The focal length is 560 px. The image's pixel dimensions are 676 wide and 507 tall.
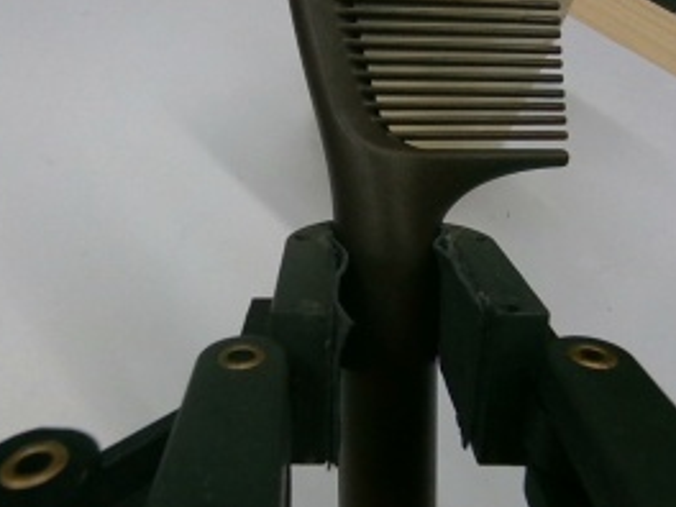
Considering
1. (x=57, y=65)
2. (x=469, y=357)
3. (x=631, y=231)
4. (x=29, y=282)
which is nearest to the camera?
(x=469, y=357)

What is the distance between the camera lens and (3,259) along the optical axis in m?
0.23

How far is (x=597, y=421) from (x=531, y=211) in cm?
22.4

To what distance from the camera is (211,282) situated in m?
0.23

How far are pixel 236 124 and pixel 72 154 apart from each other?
0.260 feet

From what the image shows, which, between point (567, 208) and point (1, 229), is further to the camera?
point (567, 208)

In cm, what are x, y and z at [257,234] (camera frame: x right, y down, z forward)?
(-3.6, -0.9, 24.9)

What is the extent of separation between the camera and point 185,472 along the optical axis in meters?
0.05

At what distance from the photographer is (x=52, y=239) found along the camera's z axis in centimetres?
24.0

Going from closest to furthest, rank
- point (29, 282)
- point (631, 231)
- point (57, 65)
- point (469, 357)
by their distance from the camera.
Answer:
point (469, 357) < point (29, 282) < point (631, 231) < point (57, 65)

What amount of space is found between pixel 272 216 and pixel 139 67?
121 millimetres

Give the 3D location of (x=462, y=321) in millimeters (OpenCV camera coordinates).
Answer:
(17, 9, 75)

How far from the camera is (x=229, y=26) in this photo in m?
0.32

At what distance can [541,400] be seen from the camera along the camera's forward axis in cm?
6.6

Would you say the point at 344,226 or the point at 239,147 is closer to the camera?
the point at 344,226

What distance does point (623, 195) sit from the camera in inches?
10.77

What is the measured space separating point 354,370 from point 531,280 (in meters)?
0.18

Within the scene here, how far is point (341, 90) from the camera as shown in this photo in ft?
0.27

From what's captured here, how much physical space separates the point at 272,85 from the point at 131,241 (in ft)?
0.38

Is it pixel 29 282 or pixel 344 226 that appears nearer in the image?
pixel 344 226

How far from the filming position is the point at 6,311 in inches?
8.76

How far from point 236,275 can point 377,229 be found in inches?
6.48

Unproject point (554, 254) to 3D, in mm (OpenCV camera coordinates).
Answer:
(99, 0, 253)
